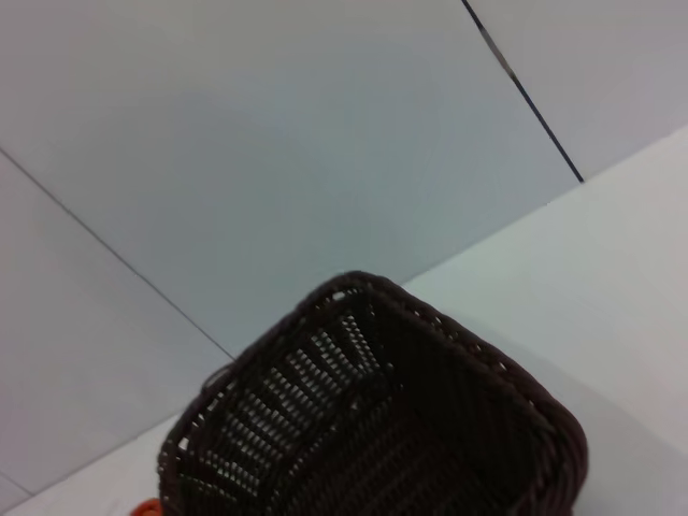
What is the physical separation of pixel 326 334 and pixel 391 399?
6.6cm

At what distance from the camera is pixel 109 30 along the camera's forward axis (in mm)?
510

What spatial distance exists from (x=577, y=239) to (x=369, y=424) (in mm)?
222

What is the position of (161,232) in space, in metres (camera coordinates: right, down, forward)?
(-0.174, -0.025, 0.599)

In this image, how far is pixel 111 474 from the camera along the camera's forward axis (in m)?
0.703

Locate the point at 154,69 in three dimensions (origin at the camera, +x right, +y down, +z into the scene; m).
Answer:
(-0.157, -0.152, 0.524)

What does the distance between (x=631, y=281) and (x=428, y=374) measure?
0.168m

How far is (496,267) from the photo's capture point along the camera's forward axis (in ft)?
1.814

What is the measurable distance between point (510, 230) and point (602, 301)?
0.479 ft

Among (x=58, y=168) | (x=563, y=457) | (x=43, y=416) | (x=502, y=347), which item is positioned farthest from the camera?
(x=43, y=416)

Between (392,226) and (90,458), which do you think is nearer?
(392,226)

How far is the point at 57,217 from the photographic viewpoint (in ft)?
1.954

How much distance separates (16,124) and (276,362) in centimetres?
31.0

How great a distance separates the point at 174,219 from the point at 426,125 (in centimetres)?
24.0

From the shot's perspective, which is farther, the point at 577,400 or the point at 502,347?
the point at 502,347

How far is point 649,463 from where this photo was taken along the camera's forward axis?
0.344m

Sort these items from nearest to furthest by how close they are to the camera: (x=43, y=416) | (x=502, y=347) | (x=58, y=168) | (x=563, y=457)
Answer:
(x=563, y=457) → (x=502, y=347) → (x=58, y=168) → (x=43, y=416)

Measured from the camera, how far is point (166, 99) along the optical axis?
536mm

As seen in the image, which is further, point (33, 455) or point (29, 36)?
point (33, 455)

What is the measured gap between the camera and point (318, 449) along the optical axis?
46.7 centimetres

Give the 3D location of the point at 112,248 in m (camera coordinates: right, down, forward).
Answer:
(-0.223, -0.010, 0.610)

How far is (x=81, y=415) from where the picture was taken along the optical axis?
0.719m

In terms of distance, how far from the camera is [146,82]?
1.737 feet
